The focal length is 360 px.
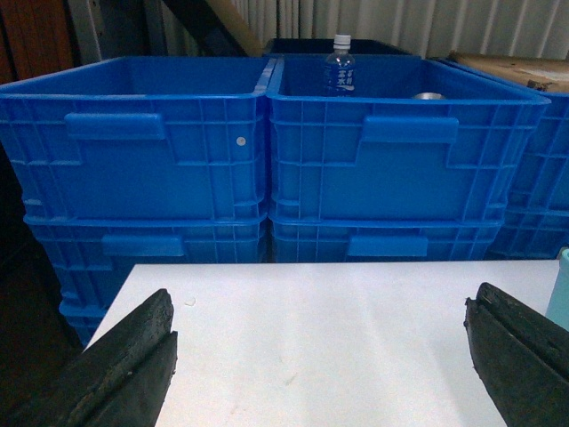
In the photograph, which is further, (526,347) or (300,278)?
(300,278)

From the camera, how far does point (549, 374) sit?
7.1cm

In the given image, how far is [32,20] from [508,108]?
0.846 m

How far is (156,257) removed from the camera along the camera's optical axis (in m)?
0.486

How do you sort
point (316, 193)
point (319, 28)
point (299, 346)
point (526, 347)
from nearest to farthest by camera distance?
point (526, 347) < point (299, 346) < point (316, 193) < point (319, 28)

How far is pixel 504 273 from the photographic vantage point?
46.1 cm

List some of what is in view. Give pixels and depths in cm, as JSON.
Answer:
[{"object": "white table", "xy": [311, 338], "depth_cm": 37.1}]

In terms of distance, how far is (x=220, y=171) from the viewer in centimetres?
42.4

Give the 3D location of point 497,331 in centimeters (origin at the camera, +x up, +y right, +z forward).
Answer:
(-2.6, 4.9, 8.5)

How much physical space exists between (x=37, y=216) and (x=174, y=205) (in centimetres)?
17.7

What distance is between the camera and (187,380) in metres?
0.326

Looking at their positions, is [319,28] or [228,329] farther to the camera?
[319,28]

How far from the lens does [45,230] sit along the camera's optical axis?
0.462 metres

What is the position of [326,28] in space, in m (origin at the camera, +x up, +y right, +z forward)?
(0.929, 0.164, 1.713)

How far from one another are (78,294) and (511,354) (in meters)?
0.570

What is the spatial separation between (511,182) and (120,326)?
1.607 ft

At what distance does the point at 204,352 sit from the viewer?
35.5 centimetres

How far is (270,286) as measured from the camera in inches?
17.32
